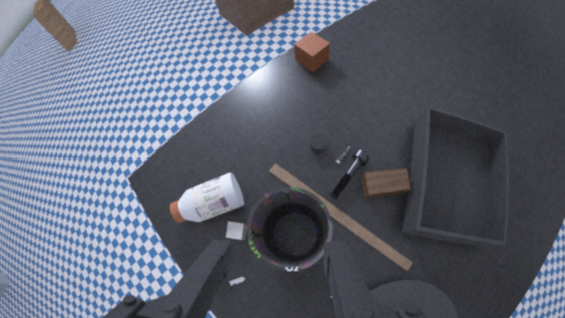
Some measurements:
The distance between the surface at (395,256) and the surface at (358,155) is 14.9 cm.
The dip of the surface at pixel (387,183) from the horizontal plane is 0 degrees.
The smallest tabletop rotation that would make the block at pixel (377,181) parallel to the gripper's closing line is 5 degrees.
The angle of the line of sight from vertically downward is 20 degrees.
